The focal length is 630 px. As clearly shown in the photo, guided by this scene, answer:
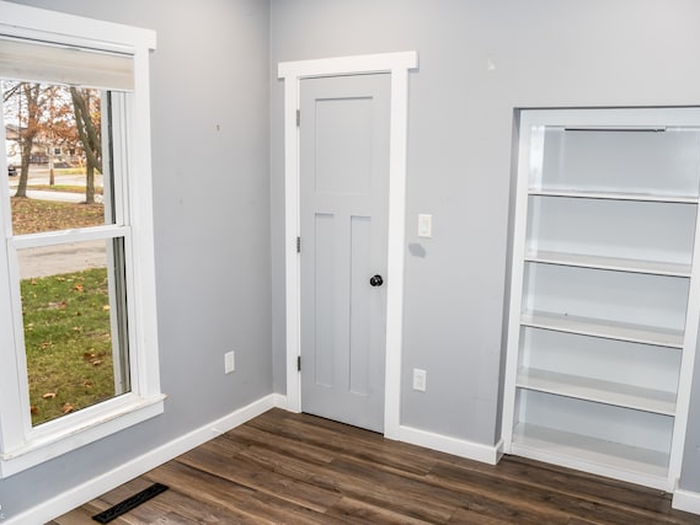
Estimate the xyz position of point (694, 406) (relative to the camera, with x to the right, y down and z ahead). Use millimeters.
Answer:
(1538, 643, 2773)

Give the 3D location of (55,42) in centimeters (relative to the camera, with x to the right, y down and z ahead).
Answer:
(-119, -89, 256)

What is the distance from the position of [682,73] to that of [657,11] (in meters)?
0.28

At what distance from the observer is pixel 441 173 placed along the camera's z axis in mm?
3223

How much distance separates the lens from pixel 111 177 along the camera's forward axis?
2.95 m

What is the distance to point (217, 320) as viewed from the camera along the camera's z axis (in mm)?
3525

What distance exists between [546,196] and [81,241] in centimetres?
225

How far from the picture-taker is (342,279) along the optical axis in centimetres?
363

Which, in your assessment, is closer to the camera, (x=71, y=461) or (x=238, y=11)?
(x=71, y=461)

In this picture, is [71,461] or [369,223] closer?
[71,461]

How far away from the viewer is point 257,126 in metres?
3.64

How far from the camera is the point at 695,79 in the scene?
260 centimetres

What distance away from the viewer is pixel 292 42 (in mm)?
3578

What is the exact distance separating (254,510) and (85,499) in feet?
2.52

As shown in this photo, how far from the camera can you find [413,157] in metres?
3.29

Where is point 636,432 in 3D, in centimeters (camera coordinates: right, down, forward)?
(151, 90, 328)

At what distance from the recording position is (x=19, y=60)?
7.98 feet

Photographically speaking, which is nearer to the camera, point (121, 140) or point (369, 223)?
point (121, 140)

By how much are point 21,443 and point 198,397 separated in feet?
3.32

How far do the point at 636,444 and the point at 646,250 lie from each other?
1042mm

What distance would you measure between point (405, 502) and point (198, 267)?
5.22 feet
